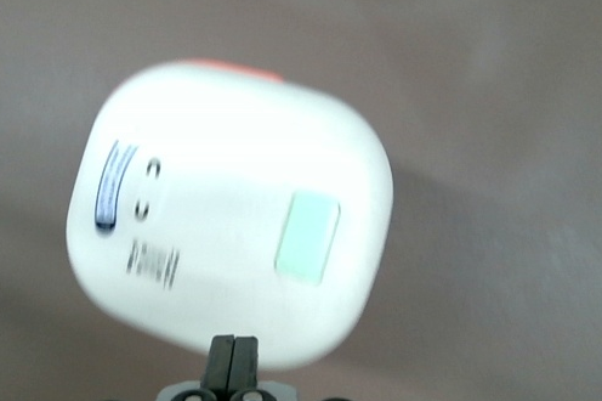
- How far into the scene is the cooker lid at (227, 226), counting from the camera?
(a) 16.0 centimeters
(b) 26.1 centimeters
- (b)
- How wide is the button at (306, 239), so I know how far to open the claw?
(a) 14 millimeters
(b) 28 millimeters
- (b)
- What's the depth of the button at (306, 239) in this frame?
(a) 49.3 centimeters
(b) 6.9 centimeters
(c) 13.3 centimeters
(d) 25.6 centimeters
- (d)
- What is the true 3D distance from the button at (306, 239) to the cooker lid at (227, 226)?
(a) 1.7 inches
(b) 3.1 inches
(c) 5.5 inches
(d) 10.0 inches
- (a)
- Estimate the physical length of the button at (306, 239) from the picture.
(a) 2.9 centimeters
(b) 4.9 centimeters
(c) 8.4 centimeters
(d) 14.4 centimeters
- (b)
